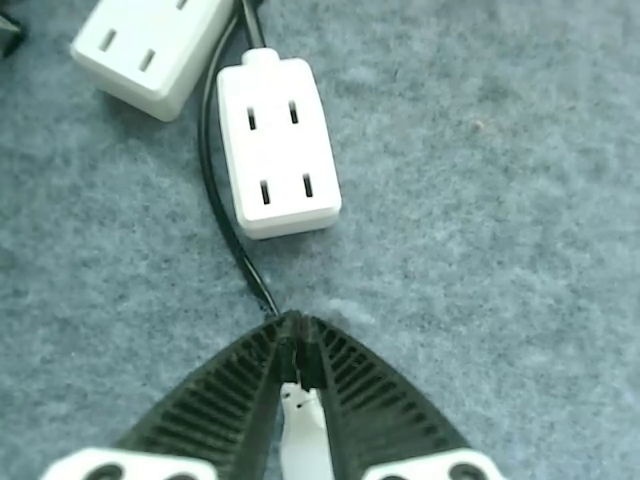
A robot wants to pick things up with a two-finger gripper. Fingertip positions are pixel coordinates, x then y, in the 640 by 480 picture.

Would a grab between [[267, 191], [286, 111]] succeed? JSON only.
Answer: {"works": false, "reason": "too_narrow"}

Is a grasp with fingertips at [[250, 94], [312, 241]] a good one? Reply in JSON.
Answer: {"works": false, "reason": "finger_hits_object"}

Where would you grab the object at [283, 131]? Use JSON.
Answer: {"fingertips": [[193, 162], [358, 133]]}

